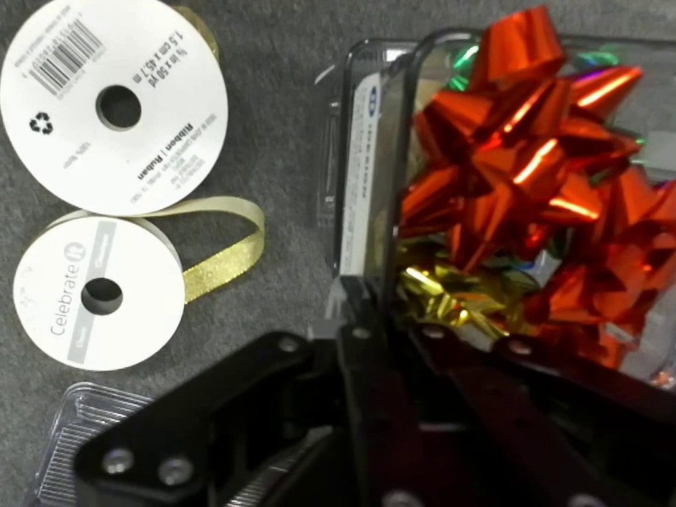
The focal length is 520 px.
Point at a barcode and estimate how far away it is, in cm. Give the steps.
Position in the image: (63, 58)
Opposite edges: (41, 83), (90, 31)
Apparent size = √((90 − 41)² + (83 − 31)²) = 71 px
Real size ≈ 3.1 cm
Distance from the camera = focal length × real size / apparent size = 520 × 3.1 / 71 = 22.7 cm
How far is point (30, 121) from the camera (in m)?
0.229
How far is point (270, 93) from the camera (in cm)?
26.5
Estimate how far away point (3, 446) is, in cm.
29.2
